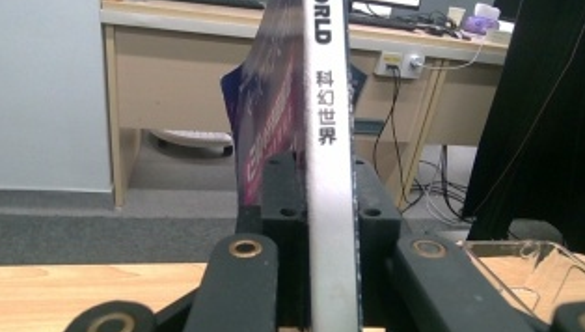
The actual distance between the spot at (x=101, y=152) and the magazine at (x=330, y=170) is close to 1.49 m.
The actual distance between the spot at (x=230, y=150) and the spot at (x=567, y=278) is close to 1.80 m.
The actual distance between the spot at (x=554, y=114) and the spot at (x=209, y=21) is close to 1.14 m.
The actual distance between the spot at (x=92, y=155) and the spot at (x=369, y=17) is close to 1.19 m.
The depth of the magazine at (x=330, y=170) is 0.07 m.
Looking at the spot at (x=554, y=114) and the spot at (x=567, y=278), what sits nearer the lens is the spot at (x=567, y=278).
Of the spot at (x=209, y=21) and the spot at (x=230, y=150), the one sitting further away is the spot at (x=230, y=150).
